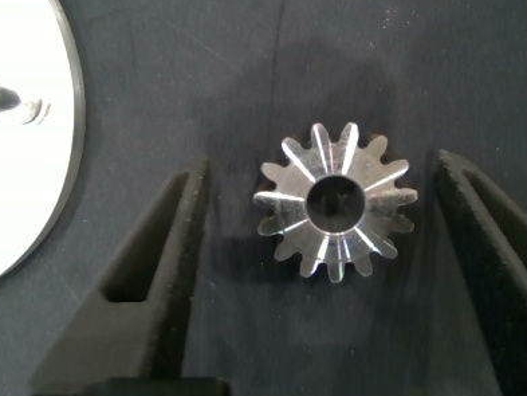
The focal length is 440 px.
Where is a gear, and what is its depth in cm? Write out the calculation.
Pixel: (335, 199)
Endpoints: (255, 202), (412, 202)
Span in pixels = 412 - 255 = 157 px
True span ~ 4.2 cm
Distance = focal length * true span / span in pixels = 440 * 4.2 / 157 = 11.8 cm
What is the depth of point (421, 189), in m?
0.134
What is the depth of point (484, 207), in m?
0.096
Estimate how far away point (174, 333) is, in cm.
8.0
